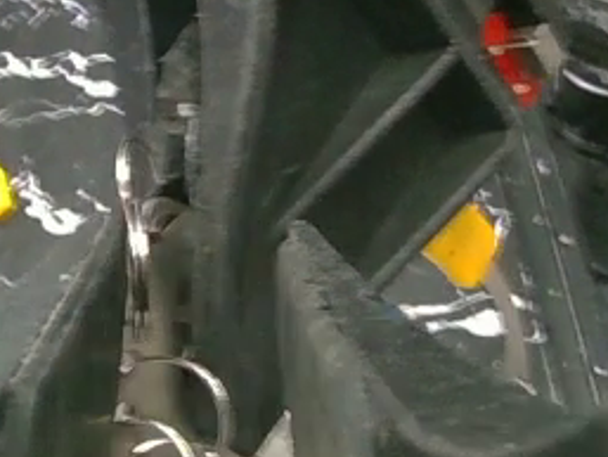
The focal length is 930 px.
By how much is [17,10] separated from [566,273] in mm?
433

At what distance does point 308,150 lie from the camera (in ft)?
0.541

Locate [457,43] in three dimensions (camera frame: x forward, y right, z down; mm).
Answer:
(168, 27, -33)

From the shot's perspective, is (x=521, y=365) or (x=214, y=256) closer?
(x=521, y=365)

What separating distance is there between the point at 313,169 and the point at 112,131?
45.6 cm

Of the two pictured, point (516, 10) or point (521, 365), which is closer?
point (521, 365)

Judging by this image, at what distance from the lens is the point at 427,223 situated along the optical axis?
0.571 ft

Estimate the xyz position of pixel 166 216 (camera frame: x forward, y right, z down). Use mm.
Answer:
(165, -25, -2)

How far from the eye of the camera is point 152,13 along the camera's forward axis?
16.8cm

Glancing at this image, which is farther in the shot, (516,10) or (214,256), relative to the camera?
(516,10)

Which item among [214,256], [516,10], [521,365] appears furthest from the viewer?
[516,10]

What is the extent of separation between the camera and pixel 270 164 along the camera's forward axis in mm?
159

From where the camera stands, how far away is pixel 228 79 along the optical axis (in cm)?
15.1

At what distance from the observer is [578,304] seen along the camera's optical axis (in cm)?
49.7

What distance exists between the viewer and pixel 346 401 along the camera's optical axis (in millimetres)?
92

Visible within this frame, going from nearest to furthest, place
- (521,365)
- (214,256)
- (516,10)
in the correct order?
(521,365), (214,256), (516,10)

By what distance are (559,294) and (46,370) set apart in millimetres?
437

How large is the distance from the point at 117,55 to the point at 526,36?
0.257ft

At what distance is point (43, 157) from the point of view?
59.5 cm

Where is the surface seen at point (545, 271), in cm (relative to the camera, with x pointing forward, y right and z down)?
(50.8, 12.5, 2.1)

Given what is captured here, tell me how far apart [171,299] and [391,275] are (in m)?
0.050

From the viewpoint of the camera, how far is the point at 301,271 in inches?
5.37

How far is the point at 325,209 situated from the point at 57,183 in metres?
0.446
